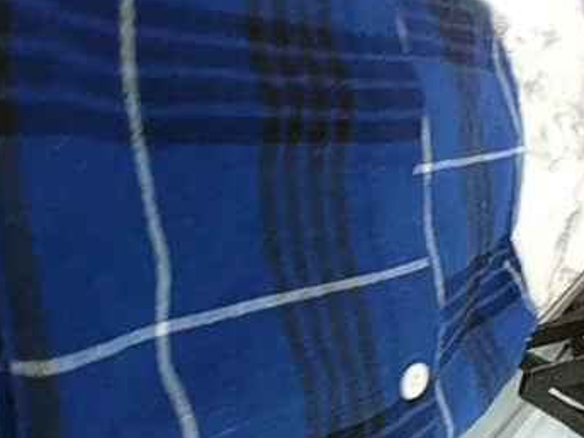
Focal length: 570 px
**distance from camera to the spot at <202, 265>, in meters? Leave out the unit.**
0.14

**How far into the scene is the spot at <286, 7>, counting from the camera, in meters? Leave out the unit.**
0.16

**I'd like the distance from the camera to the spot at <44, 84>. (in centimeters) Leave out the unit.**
11

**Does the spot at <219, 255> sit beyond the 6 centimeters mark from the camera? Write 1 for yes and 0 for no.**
1

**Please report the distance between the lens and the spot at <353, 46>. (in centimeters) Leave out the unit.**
18

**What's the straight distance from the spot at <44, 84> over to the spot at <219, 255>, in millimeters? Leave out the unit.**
59

